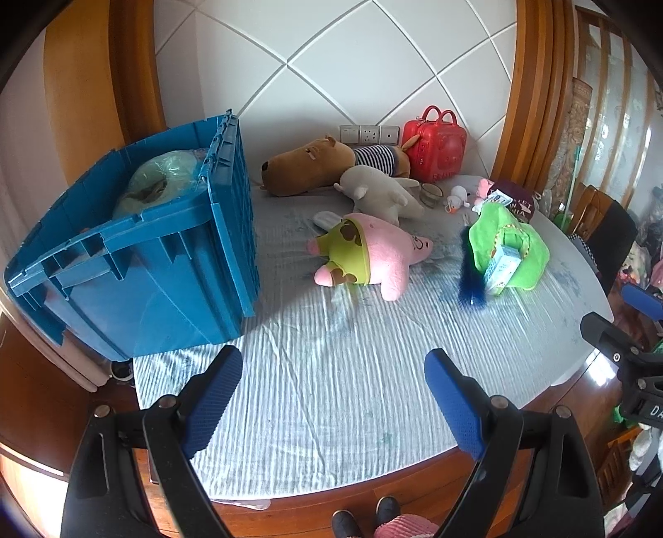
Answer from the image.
**From the camera's point of view, is the point at (420, 327) or the point at (235, 104) farther away?**
the point at (235, 104)

**From the camera's point of view, is the point at (240, 339) or the point at (371, 287) farther away?**
the point at (371, 287)

**From the camera's point of view, is the point at (335, 464) or the point at (470, 112) farther away?**
the point at (470, 112)

**I want to know how far the point at (432, 195) is from the camera. Roughly is fine.**
735 mm

**What distance is there between the point at (470, 112) and the point at (371, 287)? Roughly is fine.**
1047 mm

**I'd like to know the distance between the point at (420, 327) and the point at (335, 464). Roughly is fine.**
289 mm

